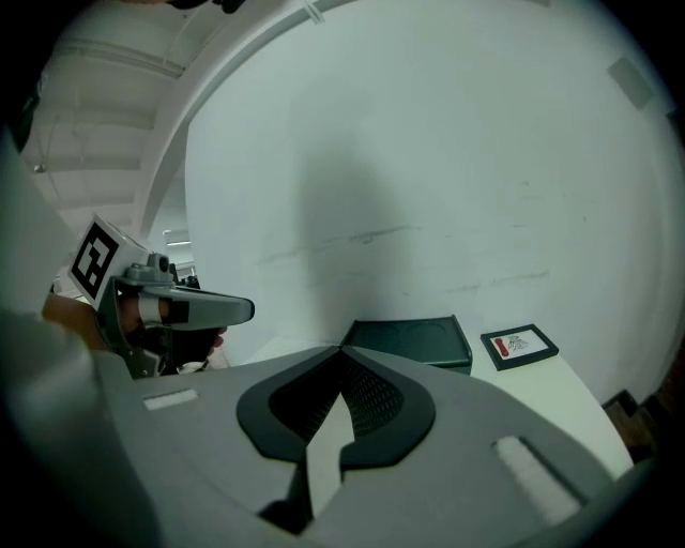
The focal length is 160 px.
Question: Using depth, how far is the spot at (234, 255) from the spot at (261, 209)? Tell me briefly.
Answer: Around 9.2 in, point to point.

Question: Is the distance from the camera to the spot at (407, 309) smaller than the distance from the camera to the box at pixel (413, 341)?
Answer: No.

Question: Compute the depth of the spot at (323, 189) in camera coordinates. Tell me briefly.
Answer: Estimated at 14.8 in.

